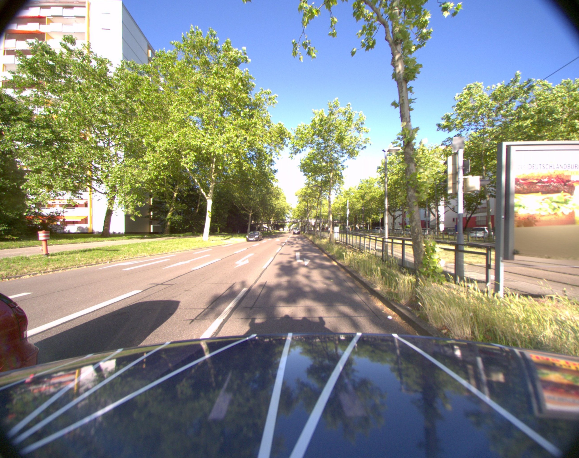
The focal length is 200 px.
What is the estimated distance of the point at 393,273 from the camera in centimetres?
612

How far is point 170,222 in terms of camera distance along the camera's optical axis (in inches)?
1254

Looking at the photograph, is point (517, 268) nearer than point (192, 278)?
Yes

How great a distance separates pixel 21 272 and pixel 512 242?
48.2 ft

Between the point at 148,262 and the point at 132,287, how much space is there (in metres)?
5.58

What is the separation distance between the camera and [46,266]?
28.8 feet

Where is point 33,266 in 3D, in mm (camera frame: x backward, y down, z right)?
(-8599, 1472, -10883)

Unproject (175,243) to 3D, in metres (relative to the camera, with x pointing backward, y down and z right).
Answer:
(-19.00, 1.11, -10.75)

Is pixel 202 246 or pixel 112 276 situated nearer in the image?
pixel 112 276

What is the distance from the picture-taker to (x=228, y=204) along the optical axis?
54.1 metres

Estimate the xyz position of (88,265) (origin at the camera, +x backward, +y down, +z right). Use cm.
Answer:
(-977, 165, -971)

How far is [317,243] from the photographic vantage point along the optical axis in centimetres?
1815

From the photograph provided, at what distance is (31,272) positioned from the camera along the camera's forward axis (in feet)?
26.2

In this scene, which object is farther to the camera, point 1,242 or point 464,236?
point 1,242

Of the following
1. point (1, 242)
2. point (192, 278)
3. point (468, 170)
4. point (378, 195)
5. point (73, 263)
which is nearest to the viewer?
point (468, 170)

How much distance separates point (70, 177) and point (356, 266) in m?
22.3

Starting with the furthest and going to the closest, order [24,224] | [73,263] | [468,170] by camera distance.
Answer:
[24,224] > [73,263] > [468,170]

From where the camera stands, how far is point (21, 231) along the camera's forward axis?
14.5 metres

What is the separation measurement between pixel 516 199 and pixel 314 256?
964cm

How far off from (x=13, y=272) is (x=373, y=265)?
539 inches

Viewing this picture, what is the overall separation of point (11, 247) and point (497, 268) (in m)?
22.5

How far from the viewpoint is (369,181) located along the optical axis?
4084 cm

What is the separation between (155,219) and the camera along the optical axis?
37.5 m
